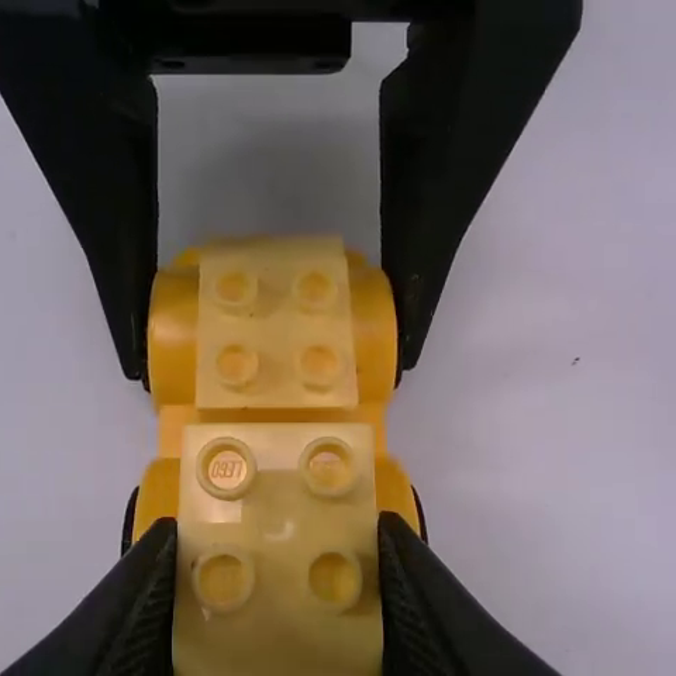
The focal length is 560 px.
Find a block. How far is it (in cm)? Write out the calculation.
Pixel: (276, 597)
Opposite edges: (179, 549), (376, 549)
Span in the image = 376 - 179 = 197 px
True span ≈ 3.1 cm
Depth = focal length * true span / span in the image = 560 * 3.1 / 197 = 8.8 cm
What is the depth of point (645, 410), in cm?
14.9
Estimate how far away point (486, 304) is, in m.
0.160
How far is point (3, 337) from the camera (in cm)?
15.1
